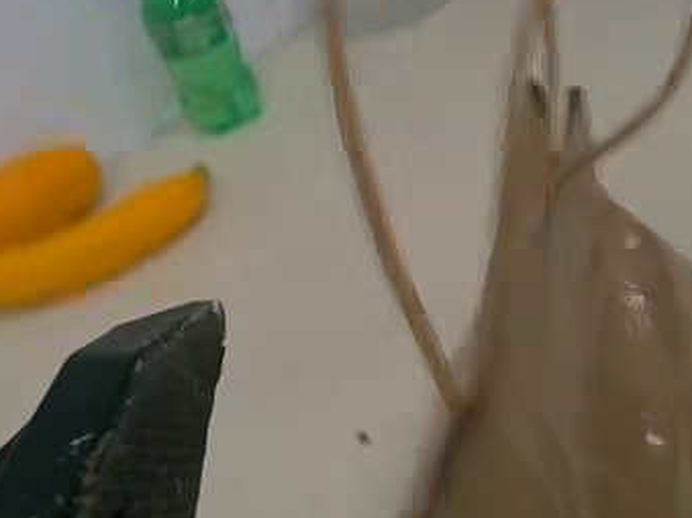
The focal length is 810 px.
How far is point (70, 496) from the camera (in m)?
0.062
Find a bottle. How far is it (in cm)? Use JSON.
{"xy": [182, 9], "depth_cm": 58.1}
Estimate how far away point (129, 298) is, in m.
0.480
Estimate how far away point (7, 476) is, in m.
0.064
